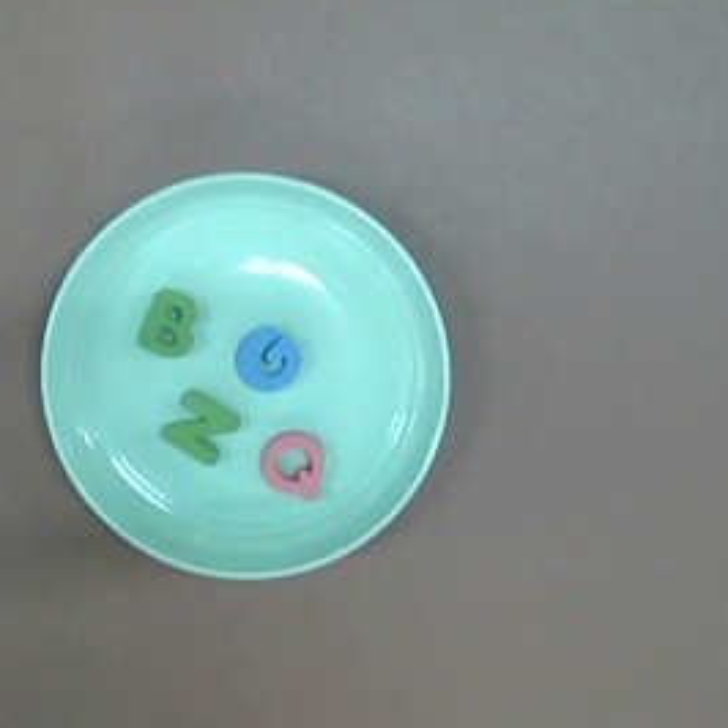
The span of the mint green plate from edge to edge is 197 mm.
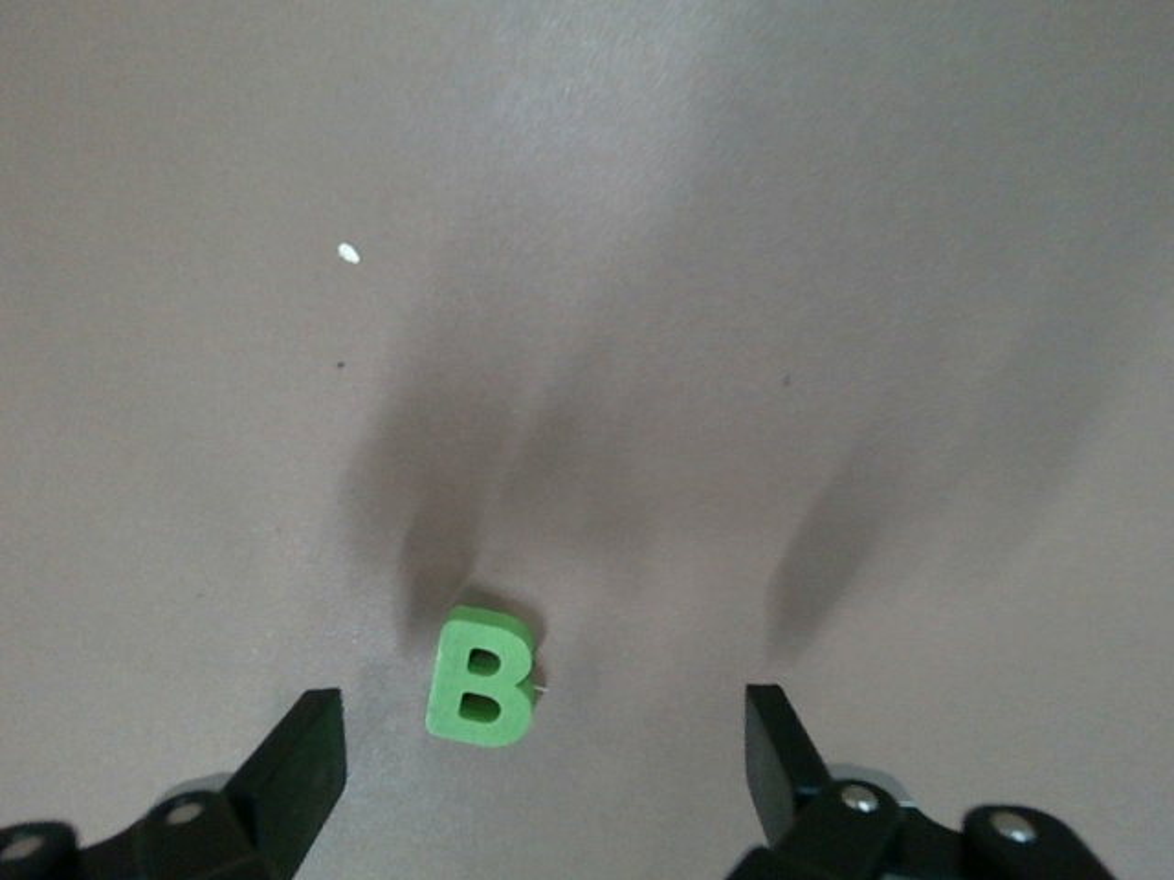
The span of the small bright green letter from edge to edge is 23 mm.
